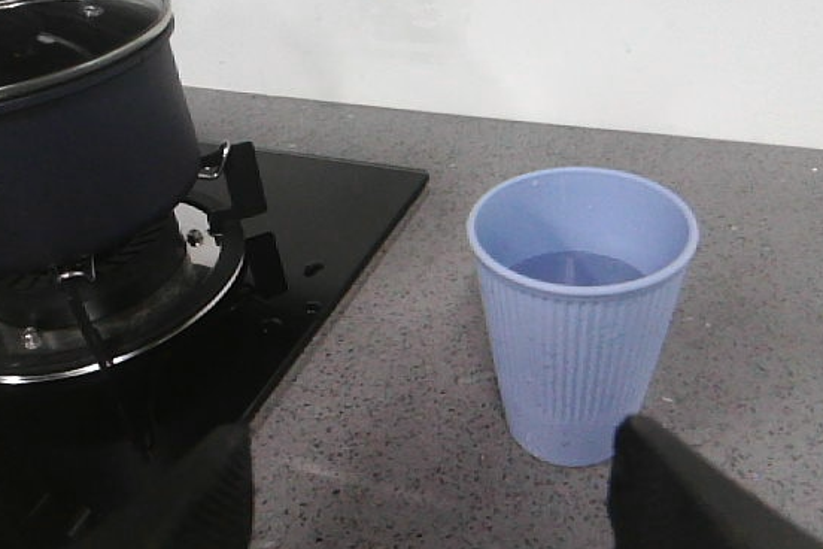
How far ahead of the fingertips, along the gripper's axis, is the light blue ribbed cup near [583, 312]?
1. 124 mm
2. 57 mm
1. 124 mm
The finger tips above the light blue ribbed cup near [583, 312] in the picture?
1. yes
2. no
2. no
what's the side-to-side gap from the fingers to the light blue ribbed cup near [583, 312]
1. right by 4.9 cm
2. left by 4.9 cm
1. right by 4.9 cm
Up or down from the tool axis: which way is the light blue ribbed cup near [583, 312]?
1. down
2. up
1. down
